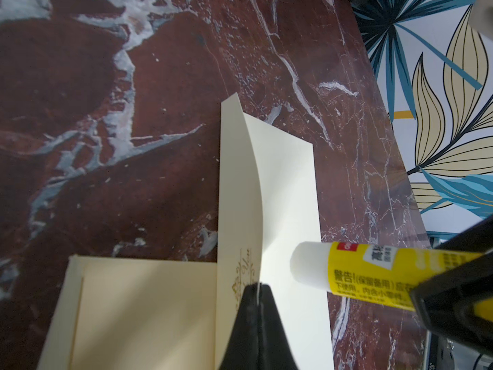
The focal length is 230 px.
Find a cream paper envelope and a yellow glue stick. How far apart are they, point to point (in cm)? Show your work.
Cream paper envelope: at (134, 316), depth ≈ 10.2 cm
Yellow glue stick: at (370, 273), depth ≈ 10.6 cm
Gap in the image plane ≈ 10.8 cm
Depth gap = 10.6 − 10.2 = 0.4 cm
Straight-line distance = √(gap in the image plane² + depth gap²) = √(10.8² + 0.4²) = 10.8 cm
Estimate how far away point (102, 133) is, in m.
0.110
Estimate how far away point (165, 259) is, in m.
0.117
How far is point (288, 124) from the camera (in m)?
0.218
